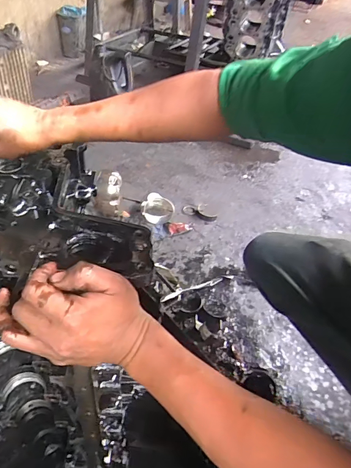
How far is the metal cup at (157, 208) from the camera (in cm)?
113.2
